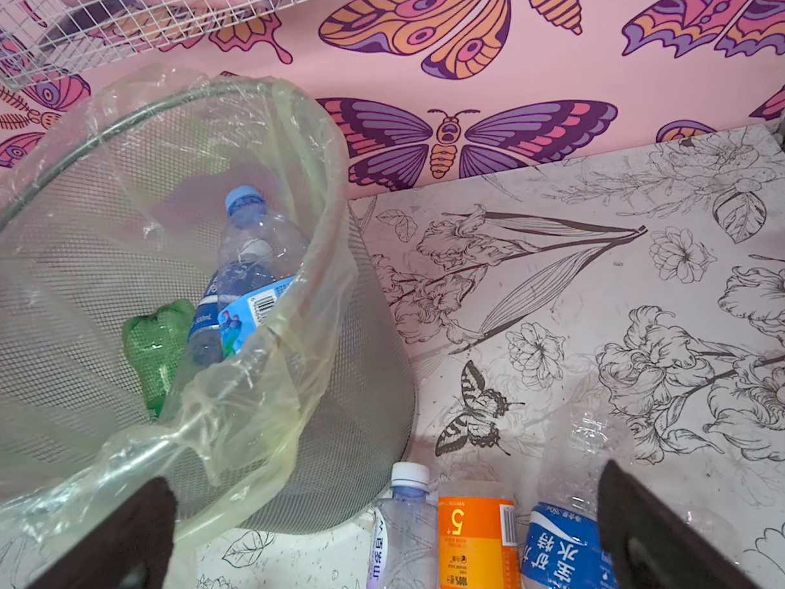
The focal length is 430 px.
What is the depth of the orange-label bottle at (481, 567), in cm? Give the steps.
True size ≈ 5.5 cm
Edges: (440, 569), (519, 566)
Size in pixels = √((519 − 440)² + (569 − 566)²) = 79 px
Distance from the camera = focal length × true size / size in pixels = 430 × 5.5 / 79 = 29.9 cm
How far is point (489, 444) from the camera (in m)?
0.40
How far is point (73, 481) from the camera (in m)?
0.15
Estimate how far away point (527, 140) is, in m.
0.55
